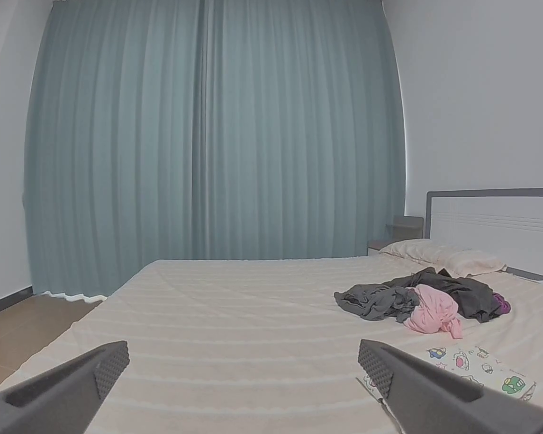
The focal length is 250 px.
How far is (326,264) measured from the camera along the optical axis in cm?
146.2

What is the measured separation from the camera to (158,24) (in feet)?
5.285

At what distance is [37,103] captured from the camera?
1.441 meters

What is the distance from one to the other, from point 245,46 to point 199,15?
51.2 centimetres

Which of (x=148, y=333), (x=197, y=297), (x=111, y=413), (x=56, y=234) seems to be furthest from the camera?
(x=56, y=234)

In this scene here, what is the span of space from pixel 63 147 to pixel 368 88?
8.608 feet

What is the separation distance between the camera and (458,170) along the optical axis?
1.483 m

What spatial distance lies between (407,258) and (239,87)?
1.701 m

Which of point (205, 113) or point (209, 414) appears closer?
point (209, 414)

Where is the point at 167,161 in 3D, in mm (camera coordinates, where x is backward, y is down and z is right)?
(-1720, -427, -773)

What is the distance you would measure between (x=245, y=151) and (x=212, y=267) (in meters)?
0.918

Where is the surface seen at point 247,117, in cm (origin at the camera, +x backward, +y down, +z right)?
(-178.9, -75.7, -17.5)

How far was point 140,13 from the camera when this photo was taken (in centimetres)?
157.1

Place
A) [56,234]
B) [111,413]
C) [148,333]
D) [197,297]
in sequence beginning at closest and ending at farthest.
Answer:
[111,413], [148,333], [197,297], [56,234]

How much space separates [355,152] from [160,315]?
6.071 ft

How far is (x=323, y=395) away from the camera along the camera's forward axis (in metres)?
0.395

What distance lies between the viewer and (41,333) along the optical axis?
1.016 m

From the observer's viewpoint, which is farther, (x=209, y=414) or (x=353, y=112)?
(x=353, y=112)

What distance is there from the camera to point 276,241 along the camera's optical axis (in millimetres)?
1877

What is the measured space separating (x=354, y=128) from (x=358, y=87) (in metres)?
0.382

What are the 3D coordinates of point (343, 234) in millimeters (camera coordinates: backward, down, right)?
(-1991, 136, 592)

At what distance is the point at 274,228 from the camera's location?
1.868 m

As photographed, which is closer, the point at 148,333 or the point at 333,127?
the point at 148,333
